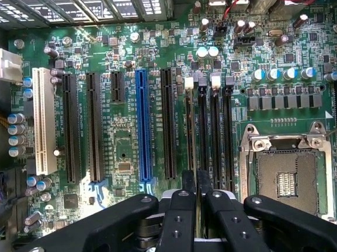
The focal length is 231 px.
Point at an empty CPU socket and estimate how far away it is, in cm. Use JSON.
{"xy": [285, 173], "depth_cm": 19.0}
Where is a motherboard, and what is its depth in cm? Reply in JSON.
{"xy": [125, 59], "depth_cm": 19.6}
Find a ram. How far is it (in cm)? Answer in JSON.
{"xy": [189, 141], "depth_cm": 19.2}
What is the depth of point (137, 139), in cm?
19.6
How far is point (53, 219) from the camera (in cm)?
19.7
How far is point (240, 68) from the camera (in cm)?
19.3
